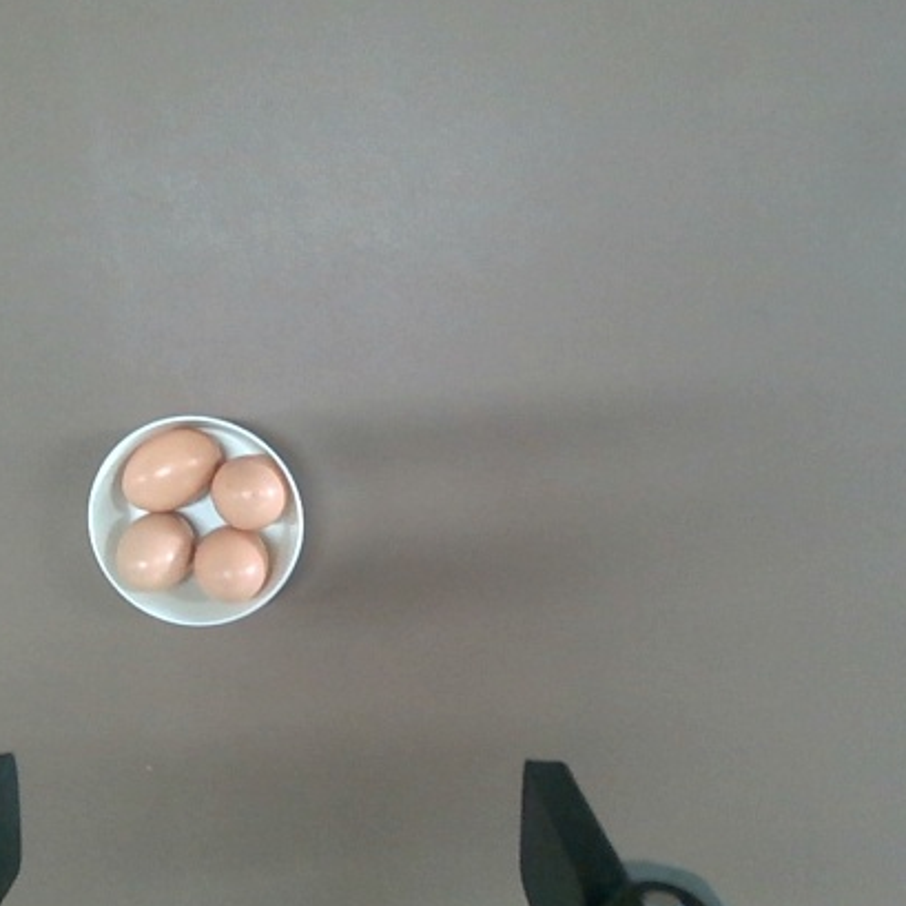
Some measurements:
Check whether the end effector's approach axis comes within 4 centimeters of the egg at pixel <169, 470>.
No.

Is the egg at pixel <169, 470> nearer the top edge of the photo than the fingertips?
Yes.

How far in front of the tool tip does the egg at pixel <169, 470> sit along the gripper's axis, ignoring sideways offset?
31.4 centimeters.

